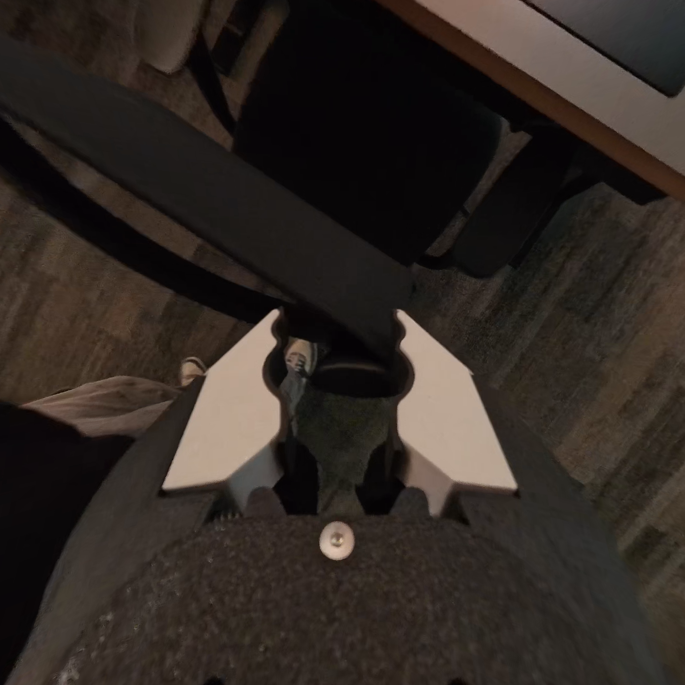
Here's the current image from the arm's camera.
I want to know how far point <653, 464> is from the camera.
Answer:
About 1104 millimetres from the camera.
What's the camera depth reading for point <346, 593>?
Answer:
It's 44 millimetres away.
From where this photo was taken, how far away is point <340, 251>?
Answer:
It's roughly 188 millimetres from the lens.
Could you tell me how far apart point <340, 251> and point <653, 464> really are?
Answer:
Somewhere around 1596 millimetres.
